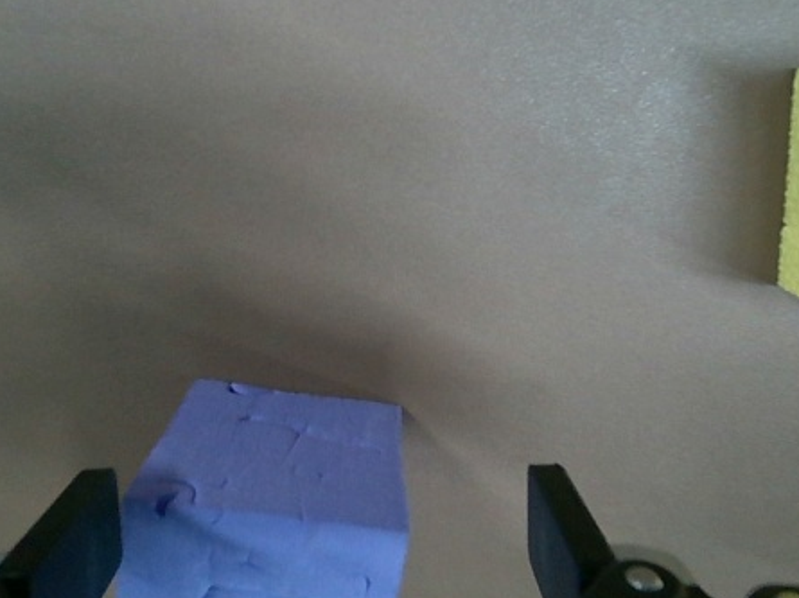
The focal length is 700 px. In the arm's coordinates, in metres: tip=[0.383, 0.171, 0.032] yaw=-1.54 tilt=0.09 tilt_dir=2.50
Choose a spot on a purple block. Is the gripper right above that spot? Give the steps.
Purple block: pixel (277, 516)
Going straight down, the gripper lands at: (324, 474)
Offset right in the picture ≈ -0.008 m
Offset up in the picture ≈ 0.001 m
Picture right, in the arm's axes = (cos(yaw), sin(yaw)) = (cos(-1.54), sin(-1.54)) = (0.031, -1.000)
Picture up, in the arm's axes = (-sin(yaw), cos(yaw)) = (1.000, 0.031)
Move = offset right × picture right + offset up × picture up = -0.008 × (0.031, -1.000) + 0.001 × (1.000, 0.031) = (0.001, 0.008) m
Goal = tip + move = (0.383, 0.171) + (0.001, 0.008) = (0.384, 0.179) m
Length of the move = √(0.001² + 0.008²) = 0.008 m
Lined up (within 0.02 m)? 0.008 < 0.02, so yes
